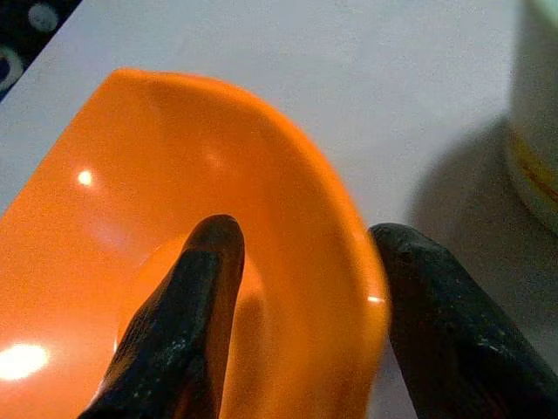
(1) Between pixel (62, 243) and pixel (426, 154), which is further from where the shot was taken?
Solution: Pixel (62, 243)
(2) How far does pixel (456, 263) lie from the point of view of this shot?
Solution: 0.071 m
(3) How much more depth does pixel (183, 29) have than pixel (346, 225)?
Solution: 0.179 m
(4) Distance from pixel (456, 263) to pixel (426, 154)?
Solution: 0.067 m
